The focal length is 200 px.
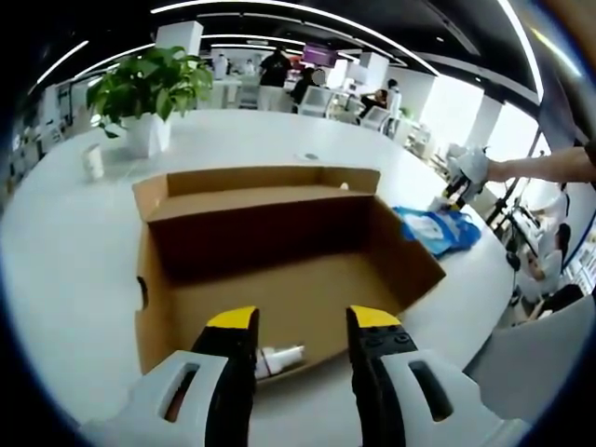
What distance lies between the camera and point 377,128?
2930 mm

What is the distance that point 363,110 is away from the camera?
9.114 feet

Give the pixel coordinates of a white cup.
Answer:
(93, 160)

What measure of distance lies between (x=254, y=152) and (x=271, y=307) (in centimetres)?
41.2

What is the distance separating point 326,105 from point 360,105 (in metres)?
0.94

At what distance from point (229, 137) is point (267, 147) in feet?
0.47

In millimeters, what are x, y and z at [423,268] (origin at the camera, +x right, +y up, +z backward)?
(144, -56, -205)

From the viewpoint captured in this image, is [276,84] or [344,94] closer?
[276,84]

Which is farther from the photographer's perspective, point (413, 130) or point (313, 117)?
point (413, 130)

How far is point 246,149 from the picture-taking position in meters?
0.50

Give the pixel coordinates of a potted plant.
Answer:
(150, 88)

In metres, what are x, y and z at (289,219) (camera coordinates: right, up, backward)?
(-0.019, 0.004, -0.235)

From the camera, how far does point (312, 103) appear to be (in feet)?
7.85

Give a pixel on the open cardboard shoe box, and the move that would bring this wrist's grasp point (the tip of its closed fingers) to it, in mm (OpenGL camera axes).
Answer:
[279,252], offset (-31, 10, -138)

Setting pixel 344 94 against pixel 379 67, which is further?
pixel 379 67

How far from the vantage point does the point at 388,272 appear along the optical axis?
253 mm

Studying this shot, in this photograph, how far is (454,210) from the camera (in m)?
0.40

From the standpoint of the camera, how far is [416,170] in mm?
718

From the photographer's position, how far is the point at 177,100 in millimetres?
312

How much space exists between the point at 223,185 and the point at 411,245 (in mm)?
301
